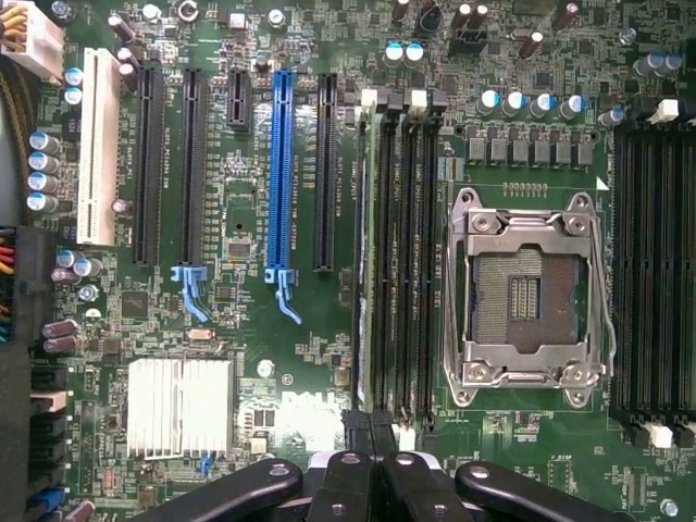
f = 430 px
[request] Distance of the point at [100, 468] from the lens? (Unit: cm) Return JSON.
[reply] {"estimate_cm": 20}
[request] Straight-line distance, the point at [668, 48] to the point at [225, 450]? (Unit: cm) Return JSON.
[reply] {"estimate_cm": 29}
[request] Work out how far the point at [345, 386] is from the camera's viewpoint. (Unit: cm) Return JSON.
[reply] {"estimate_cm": 20}
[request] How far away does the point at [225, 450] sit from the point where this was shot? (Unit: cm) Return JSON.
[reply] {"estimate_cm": 19}
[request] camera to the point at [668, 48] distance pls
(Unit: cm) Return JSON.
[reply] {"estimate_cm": 21}
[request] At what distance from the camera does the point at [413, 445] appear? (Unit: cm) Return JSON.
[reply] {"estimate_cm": 19}
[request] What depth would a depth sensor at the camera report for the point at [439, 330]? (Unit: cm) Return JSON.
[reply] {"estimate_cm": 20}
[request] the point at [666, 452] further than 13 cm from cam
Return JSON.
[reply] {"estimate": true}
